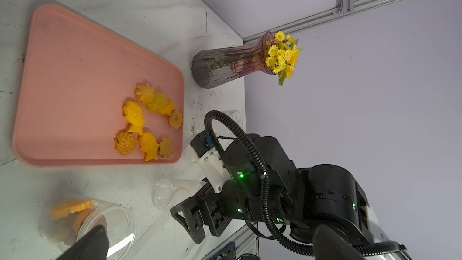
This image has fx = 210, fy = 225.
| the small orange-yellow cookies near (134, 114) left or right of hand | left |
| depth to the small orange-yellow cookies near (134, 114) | 39 centimetres |
